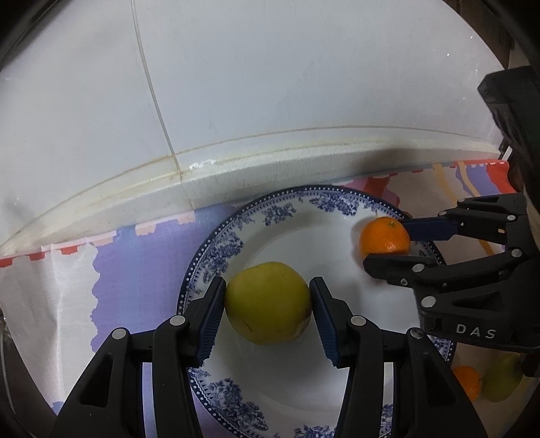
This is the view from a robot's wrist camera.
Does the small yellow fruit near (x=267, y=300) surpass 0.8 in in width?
yes
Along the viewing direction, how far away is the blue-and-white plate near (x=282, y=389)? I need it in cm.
10.1 cm
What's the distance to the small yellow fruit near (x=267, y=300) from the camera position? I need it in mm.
95 mm
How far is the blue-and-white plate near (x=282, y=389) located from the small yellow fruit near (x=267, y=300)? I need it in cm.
6.8 cm
